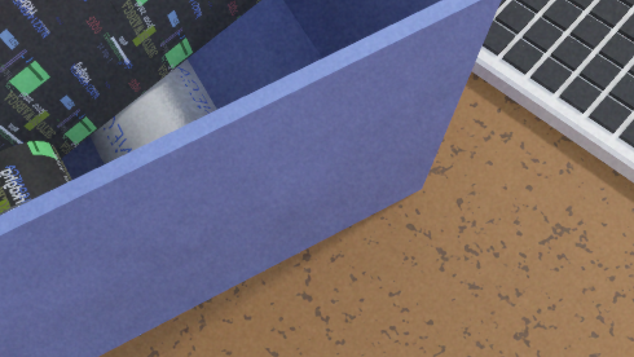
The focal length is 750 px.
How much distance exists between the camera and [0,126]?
30.1cm

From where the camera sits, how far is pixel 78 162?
1.387ft

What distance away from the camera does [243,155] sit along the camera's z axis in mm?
273

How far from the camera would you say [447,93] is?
0.327m

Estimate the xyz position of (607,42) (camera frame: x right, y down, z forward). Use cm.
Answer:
(16.2, -7.6, 45.2)

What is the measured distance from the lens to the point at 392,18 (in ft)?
1.145

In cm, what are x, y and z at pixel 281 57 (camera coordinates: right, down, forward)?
(-2.2, -7.2, 45.7)

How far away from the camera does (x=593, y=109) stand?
1.432ft

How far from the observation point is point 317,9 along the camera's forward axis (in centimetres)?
42.9

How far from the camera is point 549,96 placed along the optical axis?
0.439 metres

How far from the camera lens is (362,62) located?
0.862 ft

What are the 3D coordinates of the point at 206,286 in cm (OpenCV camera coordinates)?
(-5.6, 5.5, 37.5)

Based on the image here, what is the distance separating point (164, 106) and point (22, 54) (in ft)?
0.313
